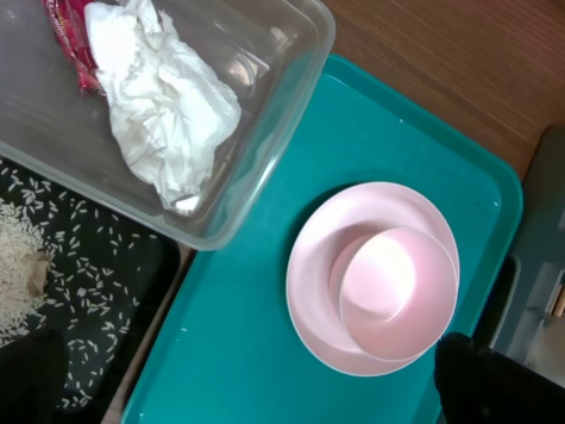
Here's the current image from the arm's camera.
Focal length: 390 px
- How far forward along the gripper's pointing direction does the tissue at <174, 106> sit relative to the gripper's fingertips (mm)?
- 235 millimetres
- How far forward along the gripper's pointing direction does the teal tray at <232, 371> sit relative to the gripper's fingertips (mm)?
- 186 millimetres
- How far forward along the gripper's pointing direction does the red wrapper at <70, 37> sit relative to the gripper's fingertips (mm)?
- 231 millimetres
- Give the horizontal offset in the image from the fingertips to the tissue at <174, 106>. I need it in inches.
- Left by 2.4 inches
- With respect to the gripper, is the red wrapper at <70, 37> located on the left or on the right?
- Left
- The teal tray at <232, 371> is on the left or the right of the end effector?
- Left
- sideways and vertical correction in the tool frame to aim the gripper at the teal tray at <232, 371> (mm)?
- Left by 20 millimetres; down by 220 millimetres
